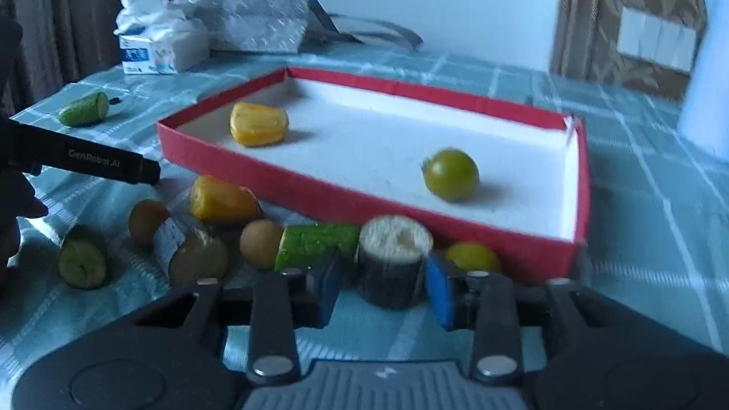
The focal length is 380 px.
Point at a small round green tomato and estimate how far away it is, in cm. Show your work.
Pixel: (452, 175)
Edges: (436, 152), (467, 199)
Size in pixels = sqrt((467 - 436)**2 + (199 - 152)**2) = 56 px
True size ~ 3.7 cm
Distance from the camera = focal length * true size / size in pixels = 380 * 3.7 / 56 = 25.1 cm
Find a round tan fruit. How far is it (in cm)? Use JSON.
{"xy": [261, 242], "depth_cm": 18.5}
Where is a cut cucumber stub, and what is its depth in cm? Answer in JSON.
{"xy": [83, 264], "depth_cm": 15.4}
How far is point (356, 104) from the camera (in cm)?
39.7
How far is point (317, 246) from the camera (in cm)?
17.5
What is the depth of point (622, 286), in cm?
18.7
